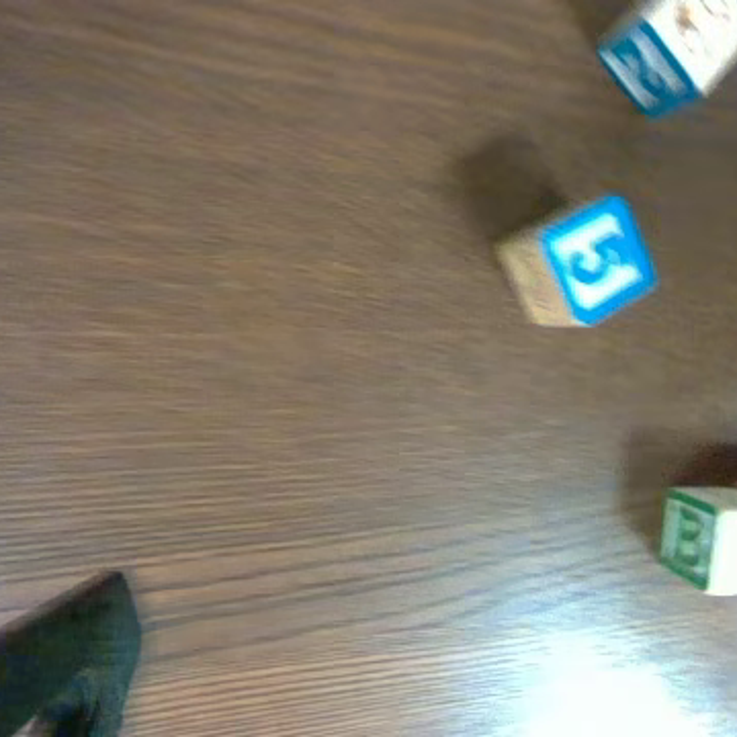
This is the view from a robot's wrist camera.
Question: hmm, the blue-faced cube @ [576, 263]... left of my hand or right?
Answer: right

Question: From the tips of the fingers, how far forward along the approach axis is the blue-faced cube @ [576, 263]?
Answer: ~0.119 m

